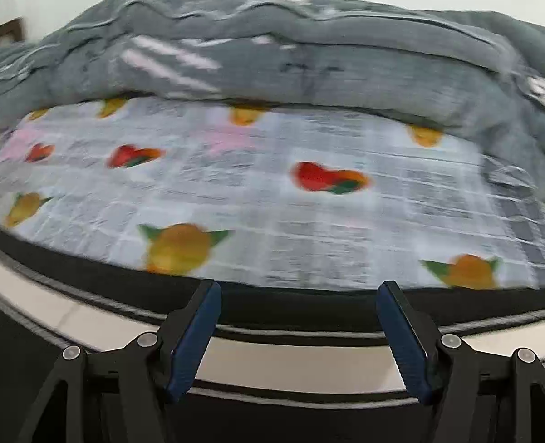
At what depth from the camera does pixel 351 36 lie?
0.875 ft

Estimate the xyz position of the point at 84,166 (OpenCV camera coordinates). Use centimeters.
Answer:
(-25.4, -7.0, 30.8)

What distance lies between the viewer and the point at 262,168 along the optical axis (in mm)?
296

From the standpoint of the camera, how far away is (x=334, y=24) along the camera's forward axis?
270 millimetres

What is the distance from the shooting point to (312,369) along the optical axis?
0.441ft

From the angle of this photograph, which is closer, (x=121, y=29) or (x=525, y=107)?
(x=525, y=107)

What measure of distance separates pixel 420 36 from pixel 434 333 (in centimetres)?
32.1

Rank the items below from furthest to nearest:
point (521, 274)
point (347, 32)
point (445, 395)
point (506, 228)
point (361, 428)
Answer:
point (347, 32), point (506, 228), point (521, 274), point (361, 428), point (445, 395)

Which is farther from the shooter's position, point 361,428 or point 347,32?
point 347,32

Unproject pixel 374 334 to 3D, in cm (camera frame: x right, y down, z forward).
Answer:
(5.6, 6.4, 14.1)

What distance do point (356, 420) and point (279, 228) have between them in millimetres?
160

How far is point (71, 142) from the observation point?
35.2cm

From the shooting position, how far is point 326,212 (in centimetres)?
24.8

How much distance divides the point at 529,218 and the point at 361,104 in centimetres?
25.8

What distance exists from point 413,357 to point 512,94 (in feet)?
1.285

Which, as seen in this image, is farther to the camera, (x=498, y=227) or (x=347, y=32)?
(x=347, y=32)

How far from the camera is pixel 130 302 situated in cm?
16.7

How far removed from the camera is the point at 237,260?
0.212 metres

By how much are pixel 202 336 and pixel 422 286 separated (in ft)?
0.539

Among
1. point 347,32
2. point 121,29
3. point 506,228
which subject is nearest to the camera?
point 506,228

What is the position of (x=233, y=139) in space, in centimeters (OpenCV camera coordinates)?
(-4.8, -10.0, 33.1)

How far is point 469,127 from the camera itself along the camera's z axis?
0.931 feet

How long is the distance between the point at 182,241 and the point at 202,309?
0.139 metres
